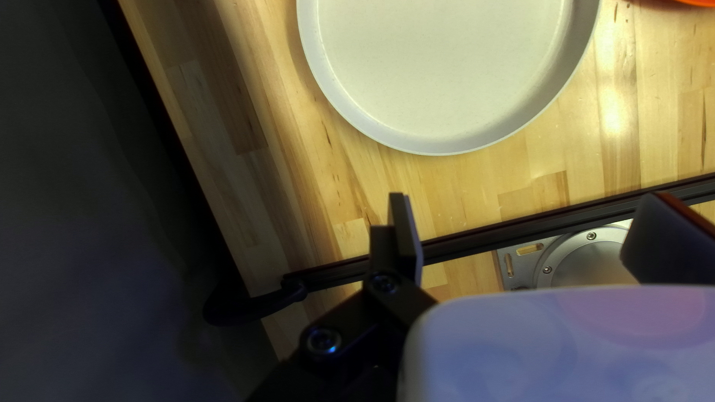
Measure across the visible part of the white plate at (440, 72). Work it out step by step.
True size ≈ 22.5 cm
Edges: (315, 77), (569, 77)
Apparent size = 569 - 315 = 254 px
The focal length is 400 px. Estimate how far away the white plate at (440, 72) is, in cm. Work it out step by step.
Distance = focal length · true size / apparent size = 400 · 22.5 / 254 = 35.4 cm
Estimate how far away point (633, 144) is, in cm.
38.3
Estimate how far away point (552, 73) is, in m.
0.36
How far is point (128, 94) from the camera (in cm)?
46.2
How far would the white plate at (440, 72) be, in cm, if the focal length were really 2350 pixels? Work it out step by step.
Distance = focal length · true size / apparent size = 2350 · 22.5 / 254 = 208.2 cm
